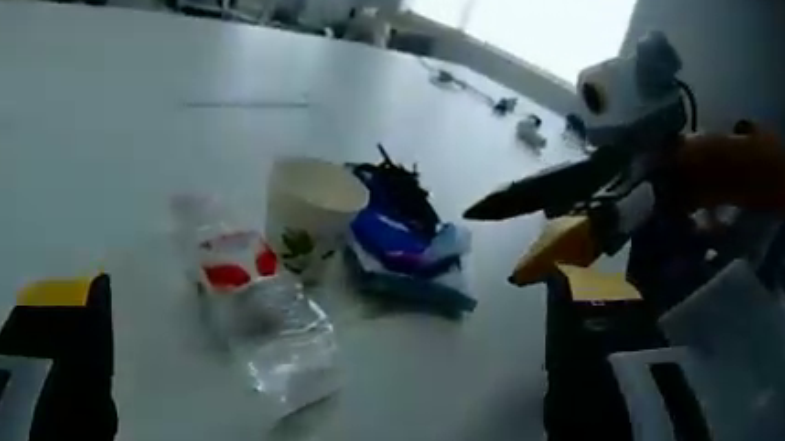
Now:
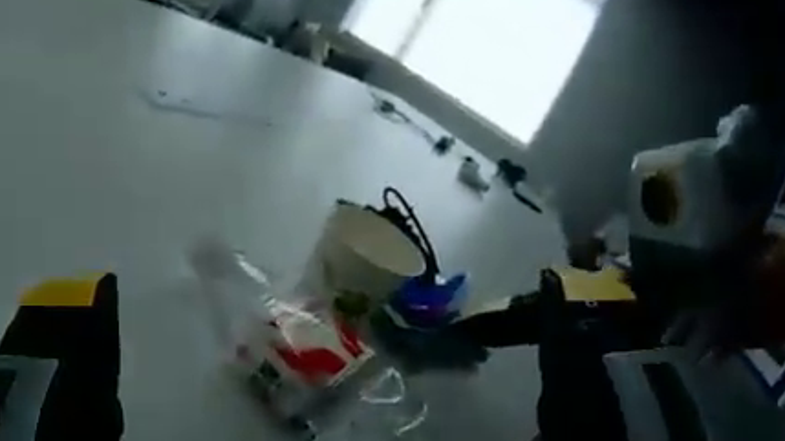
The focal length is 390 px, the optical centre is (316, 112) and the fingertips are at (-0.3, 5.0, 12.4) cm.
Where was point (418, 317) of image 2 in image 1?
[396, 263]
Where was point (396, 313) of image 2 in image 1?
[370, 259]
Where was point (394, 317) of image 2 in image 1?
[365, 262]
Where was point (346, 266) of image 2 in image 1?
[285, 207]
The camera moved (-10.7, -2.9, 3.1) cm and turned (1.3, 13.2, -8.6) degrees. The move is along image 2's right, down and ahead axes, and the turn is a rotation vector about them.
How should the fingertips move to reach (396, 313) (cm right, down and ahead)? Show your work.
Same point in image 1: (370, 259)
Lens distortion: large, but it has little effect on this depth
With the camera's turn undone = (370, 259) rotated by (-1.3, -13.2, 8.6) degrees = (257, 269)
Disparity in x = 257 - 396 = -139 px
Pixels from centre = 257 - 316 = -59 px
Depth = (focal length * move right - pixels from centre * move ahead) / disparity = (390 * (-10.7) - (-59) * 3.1) / (-139) = (-4173 - (-182.9)) / (-139) = -3990.1 / (-139) = 28.7 cm
Right of the camera ~ 6.6 cm
Down from the camera ~ 16.7 cm
From the fingertips = (right, down, depth) - fingertips = (6.6, 16.7, 28.7) - (-0.3, 5.0, 12.4) = (6.9, 11.7, 16.3) cm
If I closed now, would that point be between the fingertips? no
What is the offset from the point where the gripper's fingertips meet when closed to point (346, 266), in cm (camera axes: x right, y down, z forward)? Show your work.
Same point in image 1: (285, 207)
Lens distortion: small
With the camera's turn undone = (285, 207) rotated by (-1.3, -13.2, 8.6) degrees = (175, 209)
Disparity in x = 175 - 346 = -171 px
Pixels from centre = 175 - 316 = -141 px
Depth = (focal length * move right - pixels from centre * move ahead) / disparity = (390 * (-10.7) - (-141) * 3.1) / (-171) = (-4173 - (-437.1)) / (-171) = -3735.9 / (-171) = 21.8 cm
Right of the camera ~ 1.8 cm
Down from the camera ~ 9.1 cm
From the fingertips = (right, down, depth) - fingertips = (1.8, 9.1, 21.8) - (-0.3, 5.0, 12.4) = (2.1, 4.1, 9.4) cm
If I closed now, would that point be between the fingertips? no
